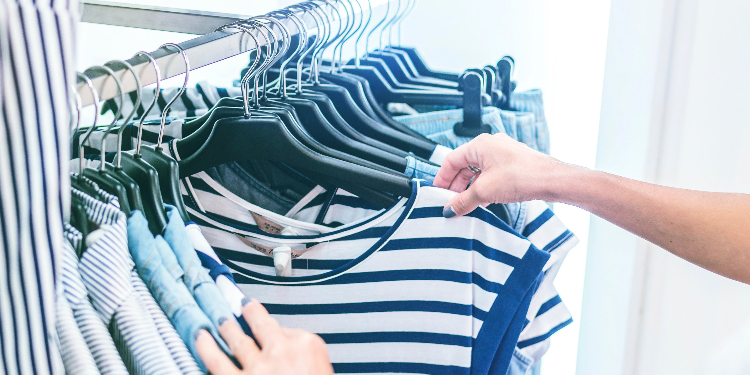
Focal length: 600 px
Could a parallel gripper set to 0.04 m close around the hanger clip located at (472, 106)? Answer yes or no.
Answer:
Yes.
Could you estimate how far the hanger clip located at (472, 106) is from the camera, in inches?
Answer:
32.4 in.
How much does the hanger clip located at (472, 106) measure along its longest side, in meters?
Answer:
0.090 m.
